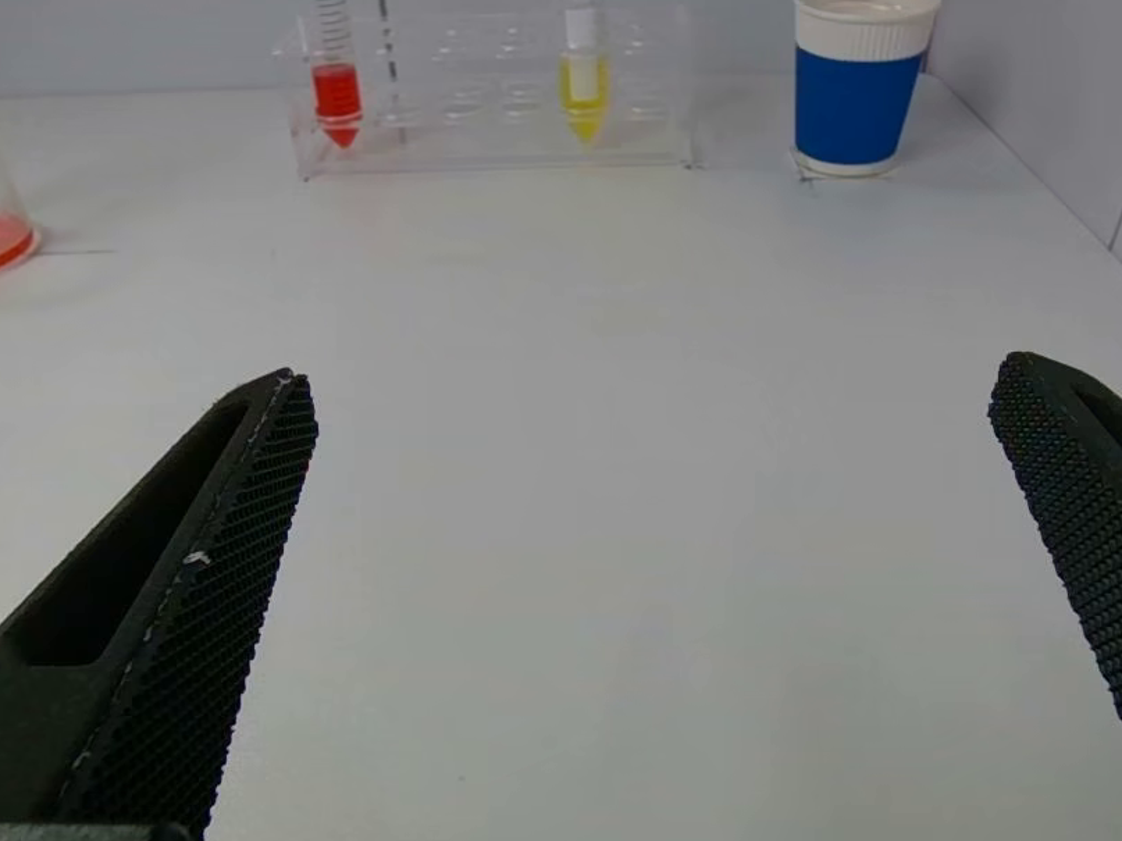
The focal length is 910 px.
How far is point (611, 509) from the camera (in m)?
0.314
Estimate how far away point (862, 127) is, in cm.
49.9
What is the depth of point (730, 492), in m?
0.319
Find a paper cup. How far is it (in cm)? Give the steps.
Pixel: (864, 21)
Opposite edges: (797, 78), (915, 78)
Span in pixels = 915 - 797 = 118 px
True span ≈ 6.2 cm
Depth = focal length · true span / span in pixels = 910 · 6.2 / 118 = 47.8 cm
